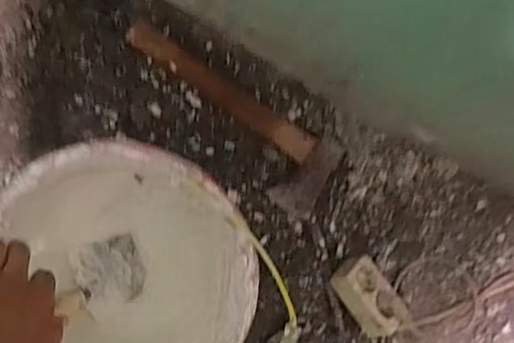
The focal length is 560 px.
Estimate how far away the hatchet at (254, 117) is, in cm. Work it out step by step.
Edges: (126, 38), (335, 169)
Real size ≈ 34.0 cm
Size in the image = √((335 - 126)² + (169 - 38)²) = 247 px
Depth = focal length · real size / size in the image = 560 · 34.0 / 247 = 77.1 cm
